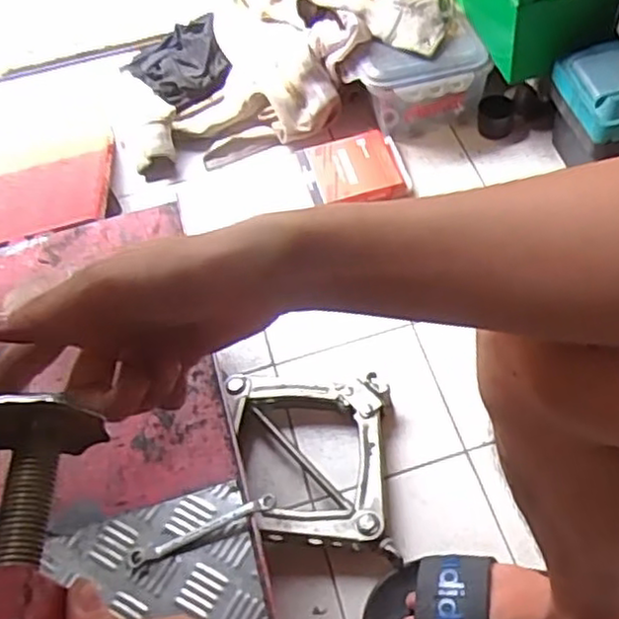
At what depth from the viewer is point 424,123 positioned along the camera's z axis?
1107mm

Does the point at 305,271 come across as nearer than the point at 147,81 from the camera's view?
Yes

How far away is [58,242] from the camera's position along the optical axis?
848 millimetres

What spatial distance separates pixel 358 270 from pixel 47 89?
1146 mm

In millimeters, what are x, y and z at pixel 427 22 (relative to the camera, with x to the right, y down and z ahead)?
(179, -430, 1018)

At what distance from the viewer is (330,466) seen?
0.83 meters

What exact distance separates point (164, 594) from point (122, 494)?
0.344 ft

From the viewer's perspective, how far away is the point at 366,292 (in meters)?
0.32

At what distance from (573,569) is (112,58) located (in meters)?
1.14

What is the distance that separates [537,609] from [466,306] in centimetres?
47.4

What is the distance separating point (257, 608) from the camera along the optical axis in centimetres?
59.1

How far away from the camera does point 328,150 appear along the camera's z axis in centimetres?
108.3

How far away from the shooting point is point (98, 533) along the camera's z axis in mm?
646

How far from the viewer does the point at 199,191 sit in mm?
1120

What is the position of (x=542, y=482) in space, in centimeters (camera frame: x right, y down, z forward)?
(15.4, 11.4, 44.4)

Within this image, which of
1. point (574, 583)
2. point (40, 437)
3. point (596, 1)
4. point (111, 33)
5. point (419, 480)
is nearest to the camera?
point (40, 437)

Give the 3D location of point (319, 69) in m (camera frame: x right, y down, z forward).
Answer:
(0.017, -0.376, 1.082)

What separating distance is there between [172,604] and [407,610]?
0.26 m

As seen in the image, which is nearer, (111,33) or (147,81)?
(147,81)

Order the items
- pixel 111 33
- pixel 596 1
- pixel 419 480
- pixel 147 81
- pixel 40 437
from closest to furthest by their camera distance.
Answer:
pixel 40 437 → pixel 419 480 → pixel 596 1 → pixel 147 81 → pixel 111 33

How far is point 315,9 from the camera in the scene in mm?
1067

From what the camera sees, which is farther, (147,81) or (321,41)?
(147,81)

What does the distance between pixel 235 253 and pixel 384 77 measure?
2.576ft
